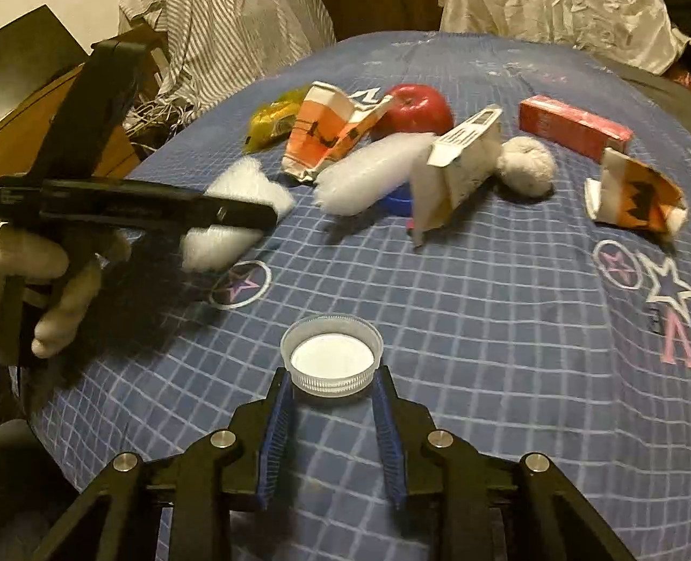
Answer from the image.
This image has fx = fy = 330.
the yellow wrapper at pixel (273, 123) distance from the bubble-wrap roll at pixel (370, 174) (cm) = 20.2
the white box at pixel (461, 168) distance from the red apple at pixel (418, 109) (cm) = 10.9
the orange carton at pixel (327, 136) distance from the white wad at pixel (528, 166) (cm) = 15.8
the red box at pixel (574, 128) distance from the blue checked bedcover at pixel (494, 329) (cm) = 26.1
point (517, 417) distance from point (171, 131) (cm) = 128.8
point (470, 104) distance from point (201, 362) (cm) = 42.2
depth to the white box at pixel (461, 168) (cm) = 17.1
